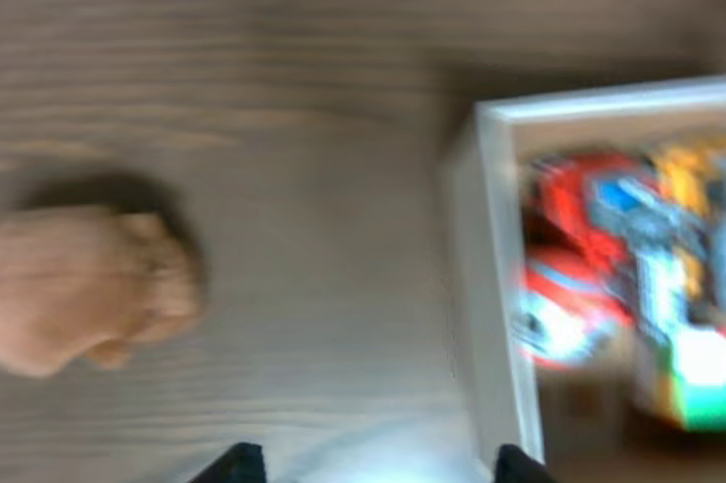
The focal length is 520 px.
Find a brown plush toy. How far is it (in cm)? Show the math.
Position in the image: (69, 278)
Edges: (60, 208), (80, 355)
Span in the image = sqrt((80 - 60)^2 + (355 - 208)^2) = 148 px
True span ≈ 7.1 cm
Distance = focal length * true span / span in the image = 520 * 7.1 / 148 = 24.9 cm
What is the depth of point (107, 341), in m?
0.28
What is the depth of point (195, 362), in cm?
31.4
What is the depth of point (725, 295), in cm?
26.6
